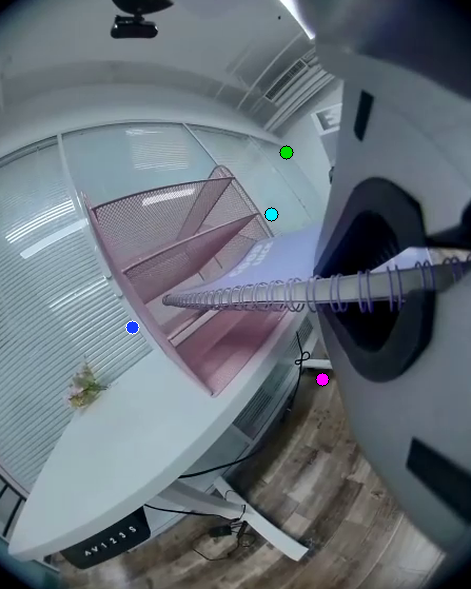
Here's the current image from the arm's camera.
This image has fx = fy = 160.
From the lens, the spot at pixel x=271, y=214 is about 1.33 metres away.
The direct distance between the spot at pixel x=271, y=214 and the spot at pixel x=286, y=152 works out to 2.00 metres.
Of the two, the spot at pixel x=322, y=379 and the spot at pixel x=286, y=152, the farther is the spot at pixel x=286, y=152.
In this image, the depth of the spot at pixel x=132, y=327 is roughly 0.59 metres.
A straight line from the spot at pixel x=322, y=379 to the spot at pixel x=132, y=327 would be 1.12 metres long.
